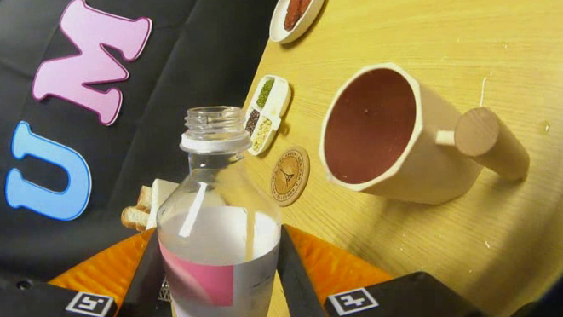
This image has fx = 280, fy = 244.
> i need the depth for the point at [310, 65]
approx. 46.3 cm
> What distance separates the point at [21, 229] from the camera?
approx. 57.8 cm
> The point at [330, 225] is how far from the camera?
approx. 29.6 cm
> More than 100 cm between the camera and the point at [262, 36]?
no
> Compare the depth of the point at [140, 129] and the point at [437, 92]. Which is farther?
the point at [140, 129]
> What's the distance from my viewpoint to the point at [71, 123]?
approx. 59.7 cm
